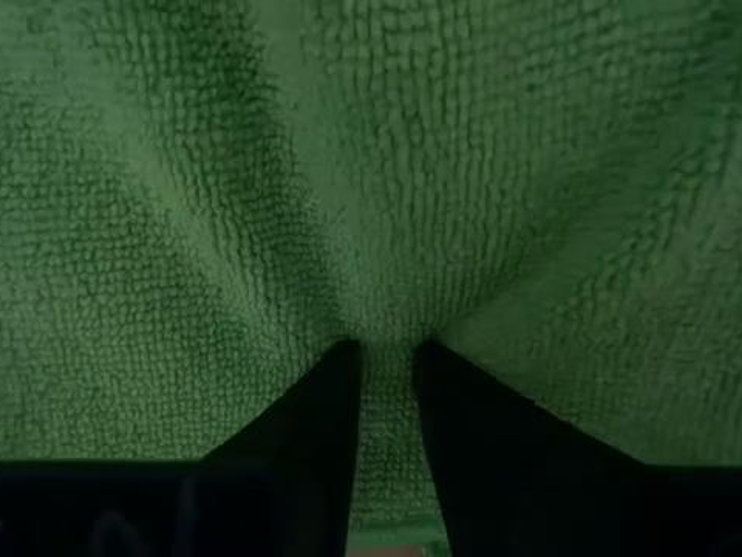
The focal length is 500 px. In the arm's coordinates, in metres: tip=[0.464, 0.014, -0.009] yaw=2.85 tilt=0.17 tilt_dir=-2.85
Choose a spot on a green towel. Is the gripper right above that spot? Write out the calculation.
Green towel: pixel (187, 186)
Where the gripper would land: (397, 370)
Offset right in the image ≈ -0.040 m
Offset up in the image ≈ 0.040 m
Image right, in the arm's axes = (cos(yaw), sin(yaw)) = (cos(2.85), sin(2.85)) = (-0.958, 0.287)
Image up, in the arm's axes = (-sin(yaw), cos(yaw)) = (-0.287, -0.958)
Move = offset right · image right + offset up · image up = -0.040 · (-0.958, 0.287) + 0.040 · (-0.287, -0.958) = (0.027, -0.050) m
Target = tip + move = (0.464, 0.014) + (0.027, -0.050) = (0.491, -0.036) m
Distance to move = √(0.027² + (-0.050)²) = 0.057 m
Lined up (within 0.02 m)? 0.057 ≥ 0.02, so no
